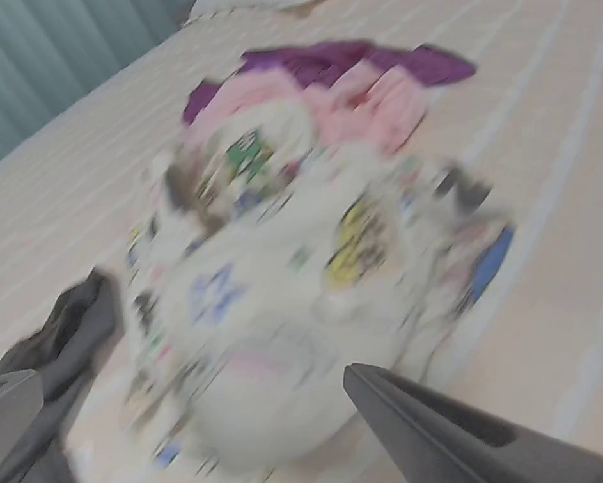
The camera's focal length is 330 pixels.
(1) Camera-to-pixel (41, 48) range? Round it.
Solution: roughly 94 cm
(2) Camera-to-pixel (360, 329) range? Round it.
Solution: roughly 15 cm
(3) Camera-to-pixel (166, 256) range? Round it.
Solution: roughly 19 cm
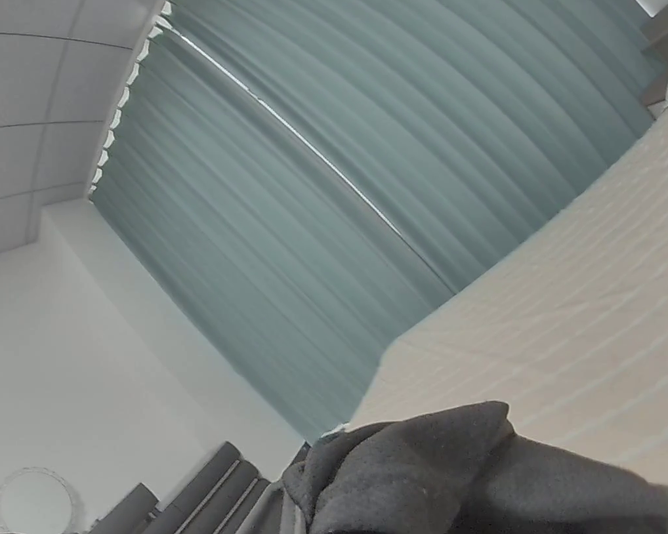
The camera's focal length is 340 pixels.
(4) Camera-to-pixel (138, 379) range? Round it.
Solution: roughly 222 cm
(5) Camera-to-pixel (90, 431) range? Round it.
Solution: roughly 174 cm
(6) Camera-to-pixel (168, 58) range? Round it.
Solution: roughly 195 cm
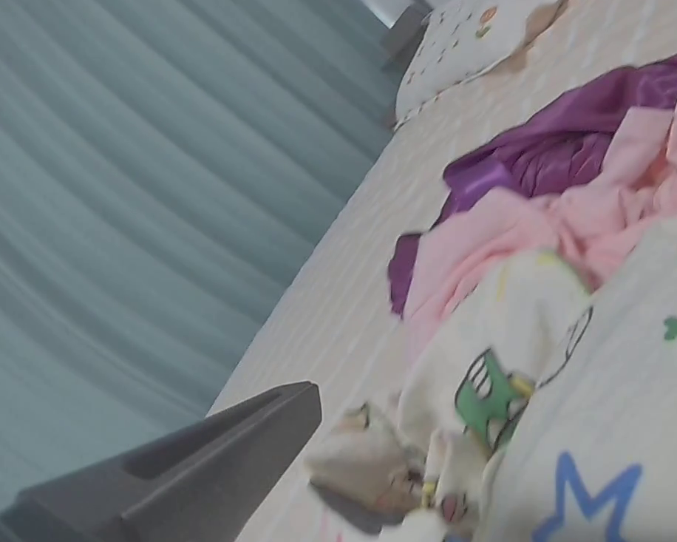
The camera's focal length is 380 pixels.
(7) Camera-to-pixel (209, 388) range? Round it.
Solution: roughly 153 cm
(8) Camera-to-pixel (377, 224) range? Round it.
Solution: roughly 71 cm
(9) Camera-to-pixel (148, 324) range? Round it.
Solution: roughly 146 cm
